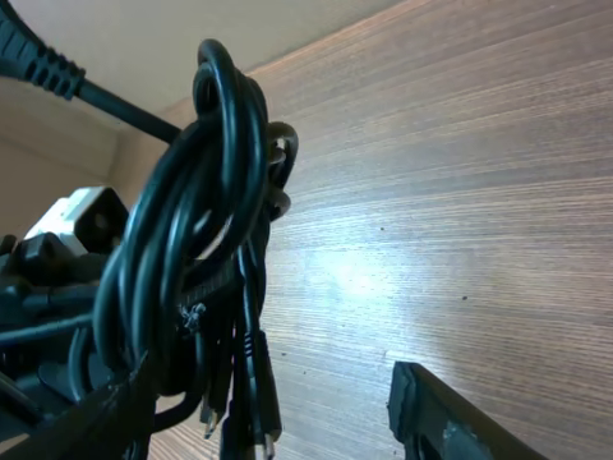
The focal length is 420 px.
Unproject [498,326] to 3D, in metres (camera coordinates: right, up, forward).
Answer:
(0.138, -0.070, 0.308)

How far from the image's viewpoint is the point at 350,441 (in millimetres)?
356

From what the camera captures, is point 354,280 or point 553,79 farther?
point 354,280

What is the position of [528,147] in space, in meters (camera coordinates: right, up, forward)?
(0.171, 0.064, 0.331)

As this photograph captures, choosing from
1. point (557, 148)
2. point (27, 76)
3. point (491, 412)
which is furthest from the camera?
point (557, 148)

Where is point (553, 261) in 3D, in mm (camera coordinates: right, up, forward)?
(171, -22, 298)

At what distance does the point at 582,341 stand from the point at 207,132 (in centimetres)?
28.0

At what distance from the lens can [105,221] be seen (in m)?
0.230

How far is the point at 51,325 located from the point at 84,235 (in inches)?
3.48

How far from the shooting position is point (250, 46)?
576 millimetres

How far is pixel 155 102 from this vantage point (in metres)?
0.770

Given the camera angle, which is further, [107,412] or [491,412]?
[491,412]

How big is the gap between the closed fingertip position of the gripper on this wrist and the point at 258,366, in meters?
0.048

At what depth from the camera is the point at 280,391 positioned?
0.420m

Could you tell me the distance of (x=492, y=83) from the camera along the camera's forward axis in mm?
365

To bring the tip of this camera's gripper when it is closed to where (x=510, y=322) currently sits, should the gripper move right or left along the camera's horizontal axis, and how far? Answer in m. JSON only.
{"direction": "right", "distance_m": 0.151}

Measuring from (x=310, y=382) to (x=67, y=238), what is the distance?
10.66 inches

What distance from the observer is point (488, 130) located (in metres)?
0.356

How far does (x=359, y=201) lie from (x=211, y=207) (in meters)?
0.324

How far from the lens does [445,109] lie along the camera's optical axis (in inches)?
15.27

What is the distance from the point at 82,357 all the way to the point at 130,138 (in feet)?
2.678

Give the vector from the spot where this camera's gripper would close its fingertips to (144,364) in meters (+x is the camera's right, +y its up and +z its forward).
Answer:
(-0.028, 0.006, -0.008)

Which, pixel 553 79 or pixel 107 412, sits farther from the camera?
pixel 553 79

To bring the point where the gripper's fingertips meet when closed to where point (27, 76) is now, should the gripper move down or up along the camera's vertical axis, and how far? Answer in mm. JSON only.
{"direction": "up", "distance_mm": 72}

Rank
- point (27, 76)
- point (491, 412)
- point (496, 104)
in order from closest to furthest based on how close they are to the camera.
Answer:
point (27, 76) < point (491, 412) < point (496, 104)

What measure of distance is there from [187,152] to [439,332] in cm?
28.6

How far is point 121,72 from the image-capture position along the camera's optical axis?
26.86 inches
